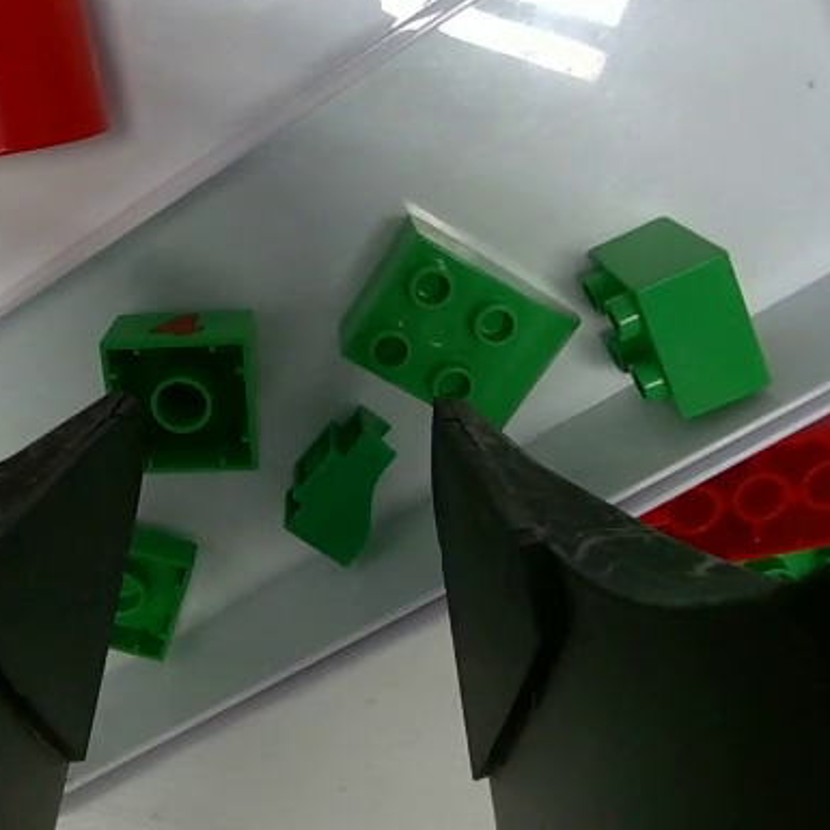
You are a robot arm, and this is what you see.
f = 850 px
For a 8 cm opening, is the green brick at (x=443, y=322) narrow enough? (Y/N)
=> Y
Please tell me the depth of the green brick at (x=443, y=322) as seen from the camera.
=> about 18.0 cm
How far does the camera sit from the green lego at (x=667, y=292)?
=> about 16.5 cm
